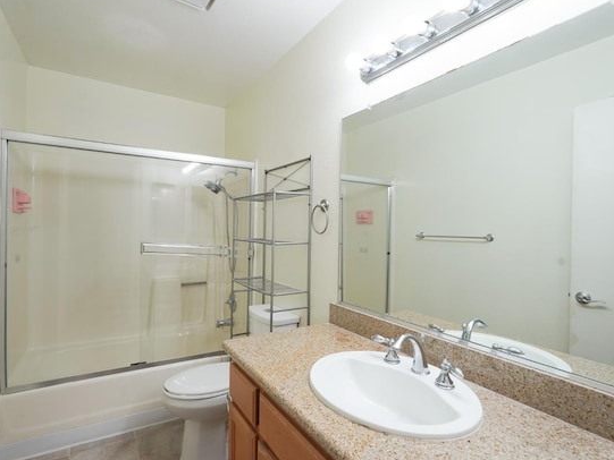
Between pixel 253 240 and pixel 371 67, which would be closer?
pixel 371 67

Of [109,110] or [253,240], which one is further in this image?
[109,110]

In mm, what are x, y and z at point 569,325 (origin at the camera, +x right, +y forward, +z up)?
(717, 875, -264)

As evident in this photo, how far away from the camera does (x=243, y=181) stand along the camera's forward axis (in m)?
2.51

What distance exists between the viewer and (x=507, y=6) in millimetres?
948

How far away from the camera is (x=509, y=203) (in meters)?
0.99

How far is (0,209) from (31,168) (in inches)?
22.3

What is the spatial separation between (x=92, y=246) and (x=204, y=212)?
952 mm

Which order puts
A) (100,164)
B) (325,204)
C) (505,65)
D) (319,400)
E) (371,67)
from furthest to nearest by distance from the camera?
(100,164) → (325,204) → (371,67) → (505,65) → (319,400)

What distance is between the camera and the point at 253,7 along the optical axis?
1.64 m

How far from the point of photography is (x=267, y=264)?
236 centimetres

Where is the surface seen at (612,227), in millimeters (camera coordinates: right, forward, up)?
(759, 803, 7)

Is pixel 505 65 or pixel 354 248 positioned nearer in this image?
pixel 505 65

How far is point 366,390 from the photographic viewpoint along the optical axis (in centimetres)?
104

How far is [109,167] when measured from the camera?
234 cm

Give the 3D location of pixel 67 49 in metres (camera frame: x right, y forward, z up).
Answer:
(-1.66, 1.98, 1.25)

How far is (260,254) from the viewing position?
2.43 metres

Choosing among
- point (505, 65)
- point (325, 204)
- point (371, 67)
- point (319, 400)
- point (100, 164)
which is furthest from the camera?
point (100, 164)

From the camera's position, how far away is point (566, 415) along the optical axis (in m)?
0.79

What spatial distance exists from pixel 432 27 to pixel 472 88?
0.27 meters

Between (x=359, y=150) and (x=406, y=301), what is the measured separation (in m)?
0.75

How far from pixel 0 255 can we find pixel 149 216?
95cm

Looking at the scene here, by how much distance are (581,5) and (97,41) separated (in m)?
2.45
